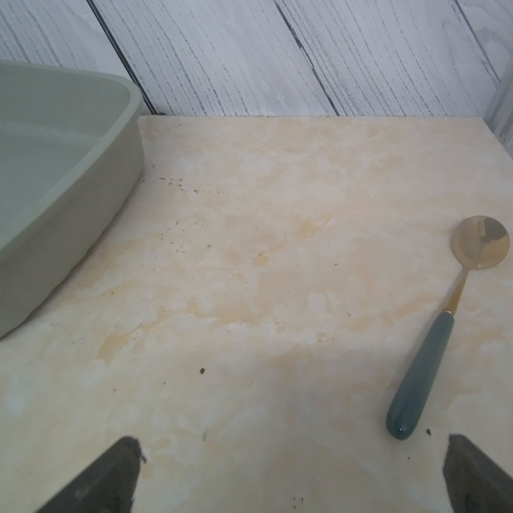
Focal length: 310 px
For the dark teal handle located at [424, 369], what's the left/right correction for the gripper (centimetres)? 7.5 centimeters right
Estimate the distance between the camera and the dark teal handle located at [424, 369]. (Unit: centimetres) 18.1 centimeters
